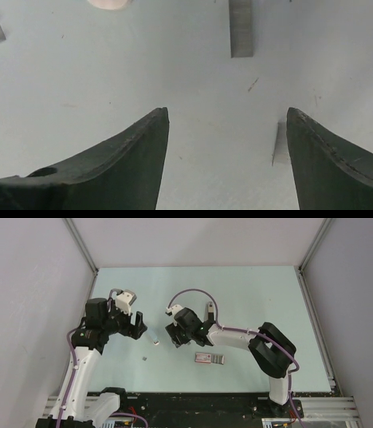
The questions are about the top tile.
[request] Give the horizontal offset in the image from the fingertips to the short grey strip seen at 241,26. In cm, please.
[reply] Right 0.9 cm.
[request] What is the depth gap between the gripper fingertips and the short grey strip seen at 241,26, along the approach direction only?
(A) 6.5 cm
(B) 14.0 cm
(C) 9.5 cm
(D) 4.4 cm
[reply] A
